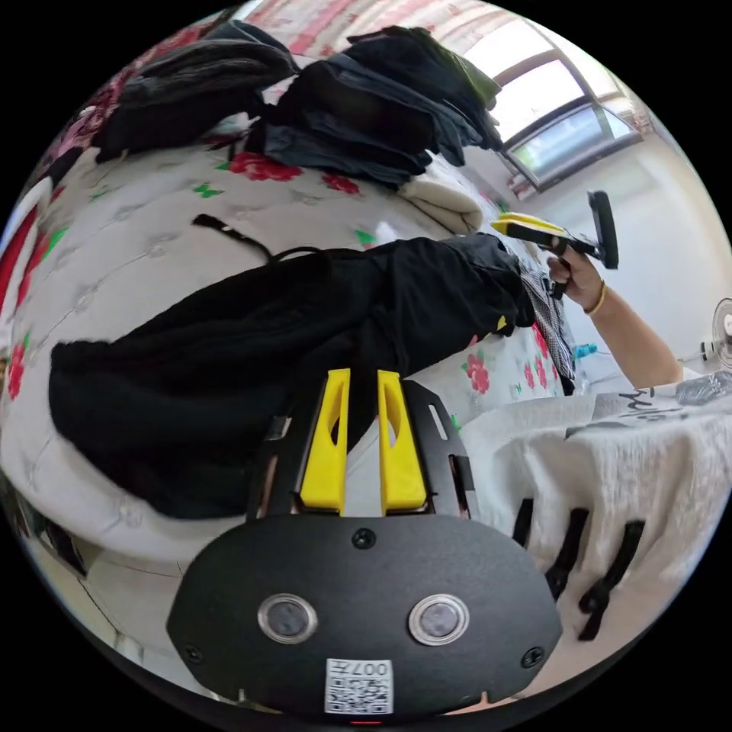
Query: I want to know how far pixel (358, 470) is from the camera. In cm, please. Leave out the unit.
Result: 24.1
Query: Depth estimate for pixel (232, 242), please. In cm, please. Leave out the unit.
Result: 23.2
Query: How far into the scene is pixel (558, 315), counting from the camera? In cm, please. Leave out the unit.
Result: 94.9
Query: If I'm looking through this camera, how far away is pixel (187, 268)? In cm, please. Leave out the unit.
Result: 19.5
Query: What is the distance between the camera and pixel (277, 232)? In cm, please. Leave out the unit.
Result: 27.0
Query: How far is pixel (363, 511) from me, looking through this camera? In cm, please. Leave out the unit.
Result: 22.9
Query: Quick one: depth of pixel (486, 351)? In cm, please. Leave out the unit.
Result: 47.0
